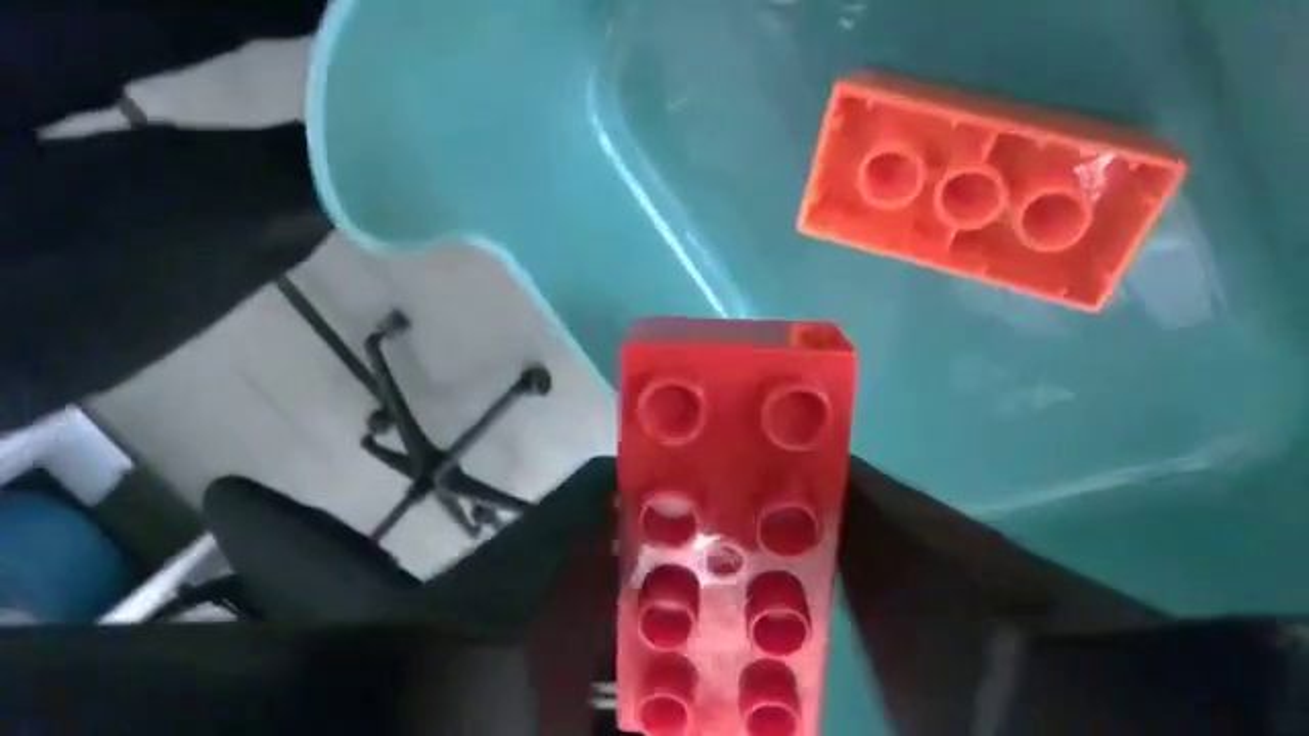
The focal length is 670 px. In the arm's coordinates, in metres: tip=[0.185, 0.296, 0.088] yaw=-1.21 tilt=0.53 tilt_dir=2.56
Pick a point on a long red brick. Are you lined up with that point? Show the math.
Long red brick: at (727, 540)
Going straight down, the gripper lands at: (733, 481)
Error right in the picture ≈ 0.006 m
Error up in the picture ≈ 0.006 m (measured parallel to the ground, though from here the point appears below the landing spot)
Picture right, in the arm's axes = (cos(yaw), sin(yaw)) = (cos(-1.21), sin(-1.21)) = (0.353, -0.936)
Picture up, in the arm's axes = (-sin(yaw), cos(yaw)) = (0.936, 0.353)
Move = error right × picture right + error up × picture up = 0.006 × (0.353, -0.936) + 0.006 × (0.936, 0.353) = (0.008, -0.003) m
New position = tip + move = (0.185, 0.296) + (0.008, -0.003) = (0.193, 0.293) m
Length of the move = √(0.008² + (-0.003)²) = 0.009 m
Lined up (within 0.02 m)? 0.009 < 0.02, so yes
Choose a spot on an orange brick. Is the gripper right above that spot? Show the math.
Orange brick: at (992, 189)
Going straight down, the gripper lands at: (733, 481)
Error right in the picture ≈ 0.027 m
Error up in the picture ≈ 0.032 m
Picture right, in the arm's axes = (cos(yaw), sin(yaw)) = (cos(-1.21), sin(-1.21)) = (0.353, -0.936)
Picture up, in the arm's axes = (-sin(yaw), cos(yaw)) = (0.936, 0.353)
Move = error right × picture right + error up × picture up = 0.027 × (0.353, -0.936) + 0.032 × (0.936, 0.353) = (0.039, -0.014) m
New position = tip + move = (0.185, 0.296) + (0.039, -0.014) = (0.224, 0.282) m
Length of the move = √(0.039² + (-0.014)²) = 0.041 m
Lined up (within 0.02 m)? 0.041 ≥ 0.02, so no
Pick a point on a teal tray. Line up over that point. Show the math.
Teal tray: at (514, 144)
Going straight down, the gripper lands at: (733, 481)
Error right in the picture ≈ -0.080 m
Error up in the picture ≈ 0.026 m
Picture right, in the arm's axes = (cos(yaw), sin(yaw)) = (cos(-1.21), sin(-1.21)) = (0.353, -0.936)
Picture up, in the arm's axes = (-sin(yaw), cos(yaw)) = (0.936, 0.353)
Move = error right × picture right + error up × picture up = -0.080 × (0.353, -0.936) + 0.026 × (0.936, 0.353) = (-0.004, 0.084) m
New position = tip + move = (0.185, 0.296) + (-0.004, 0.084) = (0.181, 0.380) m
Length of the move = √((-0.004)² + 0.084²) = 0.084 m
Lined up to begin with (within 0.02 m)? 0.084 ≥ 0.02, so no
